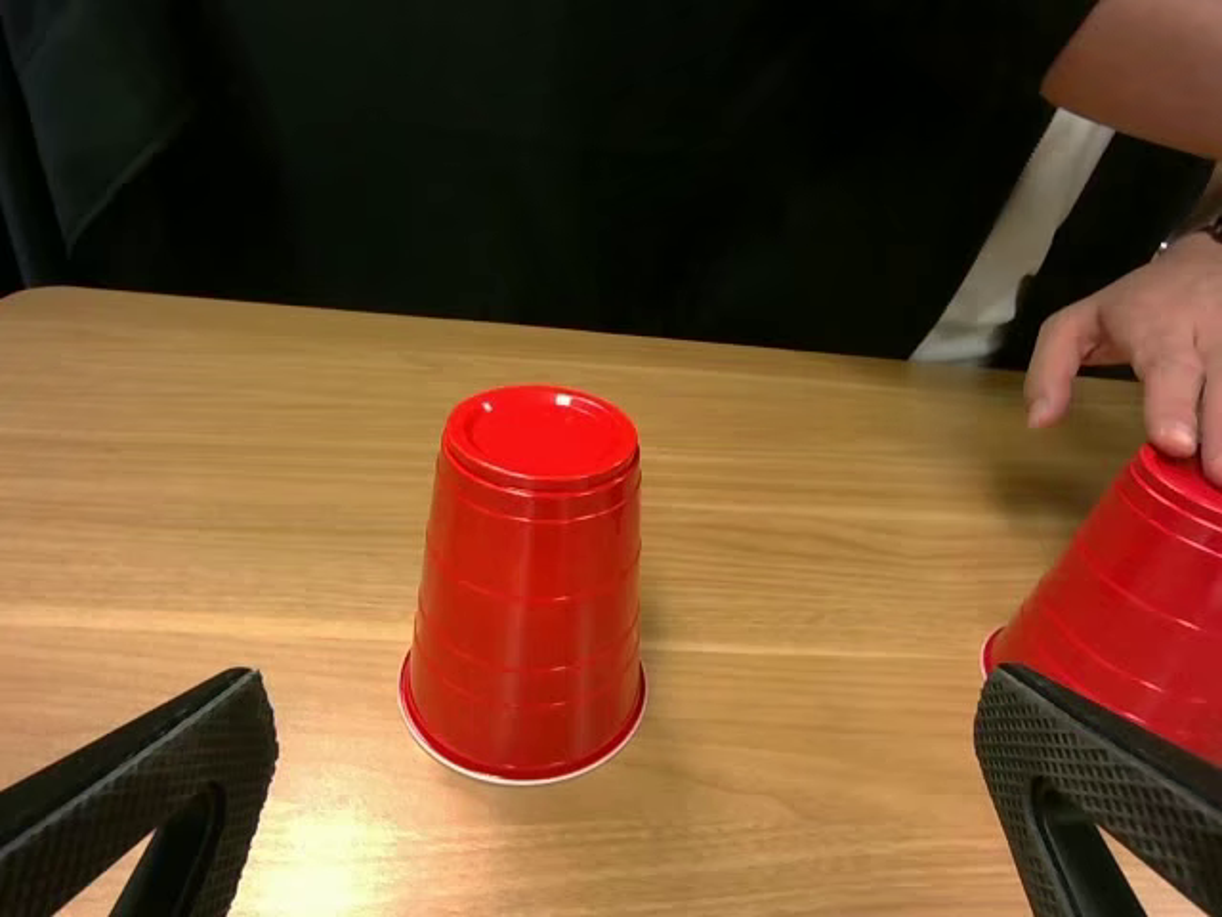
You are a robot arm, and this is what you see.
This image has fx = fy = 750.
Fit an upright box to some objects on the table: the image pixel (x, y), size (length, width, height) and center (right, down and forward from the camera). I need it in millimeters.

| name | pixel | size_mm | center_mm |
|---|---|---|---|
| red plastic cup | [522, 665] | [71, 69, 113] | [-26, 47, 251] |

